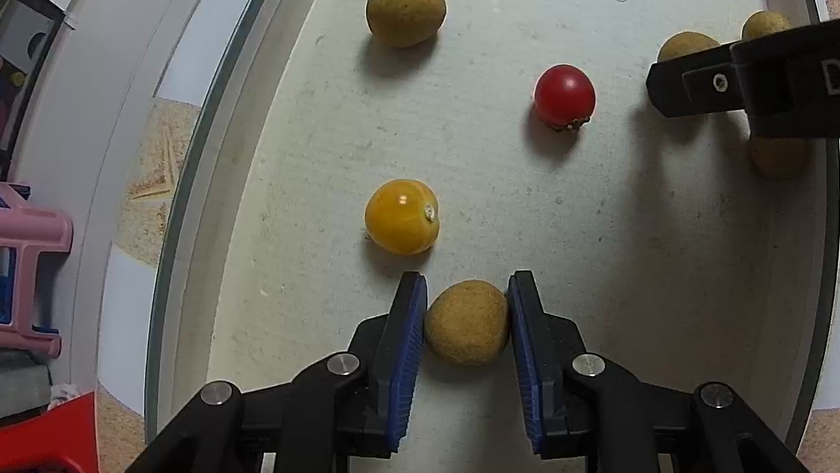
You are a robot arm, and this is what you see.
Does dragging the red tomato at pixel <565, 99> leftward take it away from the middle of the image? No
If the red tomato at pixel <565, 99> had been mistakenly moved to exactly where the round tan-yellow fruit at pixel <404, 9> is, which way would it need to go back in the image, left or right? Right
